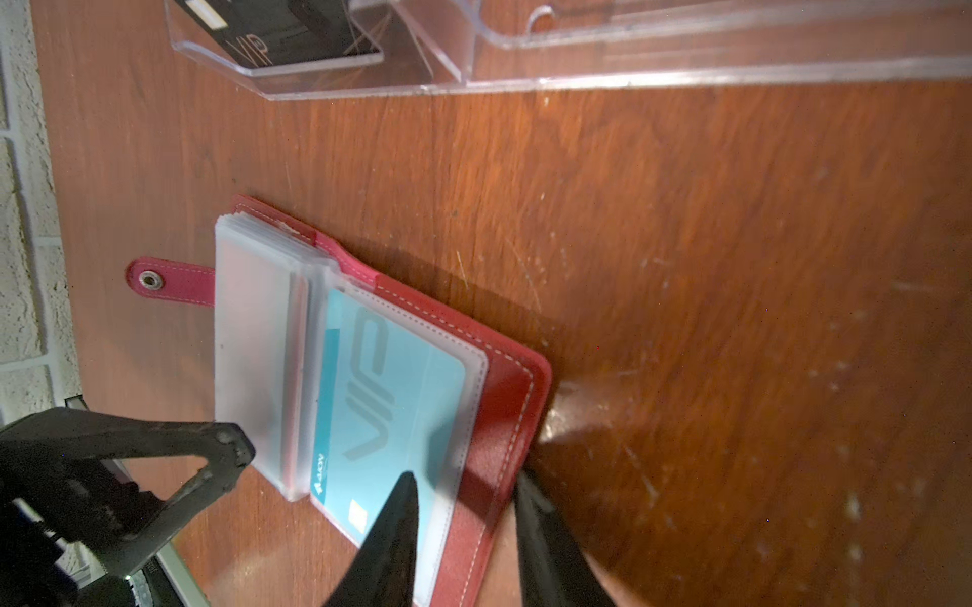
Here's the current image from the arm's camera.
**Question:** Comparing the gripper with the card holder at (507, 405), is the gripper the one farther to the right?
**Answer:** nope

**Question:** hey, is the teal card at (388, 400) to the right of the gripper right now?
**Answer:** nope

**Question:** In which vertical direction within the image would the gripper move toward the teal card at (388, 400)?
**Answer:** up

